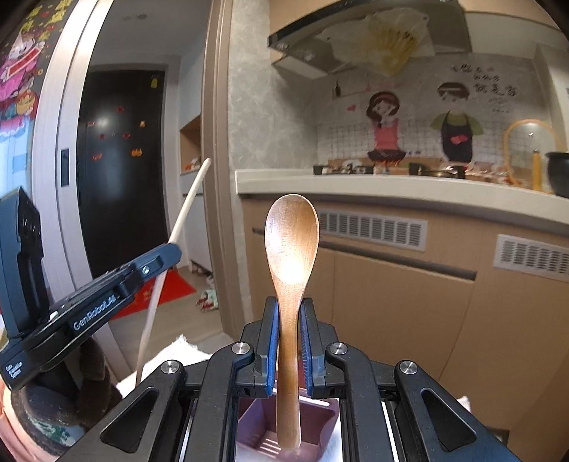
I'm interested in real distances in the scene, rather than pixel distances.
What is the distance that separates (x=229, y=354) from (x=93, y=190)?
2437 millimetres

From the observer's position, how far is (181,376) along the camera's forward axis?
60 millimetres

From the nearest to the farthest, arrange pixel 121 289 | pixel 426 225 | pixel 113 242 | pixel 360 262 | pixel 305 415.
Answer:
1. pixel 121 289
2. pixel 305 415
3. pixel 426 225
4. pixel 360 262
5. pixel 113 242

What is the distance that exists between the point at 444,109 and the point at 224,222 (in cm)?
119.3

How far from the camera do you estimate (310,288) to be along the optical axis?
849 mm

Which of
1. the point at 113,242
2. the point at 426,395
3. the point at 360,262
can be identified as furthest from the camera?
the point at 113,242

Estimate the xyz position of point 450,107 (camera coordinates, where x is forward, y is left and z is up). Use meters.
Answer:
(0.763, -0.782, 0.604)

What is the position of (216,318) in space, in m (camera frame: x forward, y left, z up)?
(1.416, 0.459, -0.578)

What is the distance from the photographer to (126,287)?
11.1cm

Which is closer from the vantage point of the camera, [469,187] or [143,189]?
[469,187]

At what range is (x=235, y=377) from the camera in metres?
0.066

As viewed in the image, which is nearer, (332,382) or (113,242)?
(332,382)

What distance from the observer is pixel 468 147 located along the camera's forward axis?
75.5 centimetres

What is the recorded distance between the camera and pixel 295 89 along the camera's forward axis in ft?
3.950

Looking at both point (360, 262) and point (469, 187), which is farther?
point (360, 262)

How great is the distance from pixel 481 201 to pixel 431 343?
0.423 m

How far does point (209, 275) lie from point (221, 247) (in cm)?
116.2

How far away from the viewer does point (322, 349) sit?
0.078 m

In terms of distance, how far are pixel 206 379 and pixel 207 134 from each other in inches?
42.65

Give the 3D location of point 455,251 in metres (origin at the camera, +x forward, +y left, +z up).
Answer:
(0.455, -0.422, -0.045)

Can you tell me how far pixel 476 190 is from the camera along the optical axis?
37.3cm

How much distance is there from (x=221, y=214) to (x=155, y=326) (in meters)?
0.962

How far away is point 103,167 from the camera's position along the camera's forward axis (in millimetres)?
1668
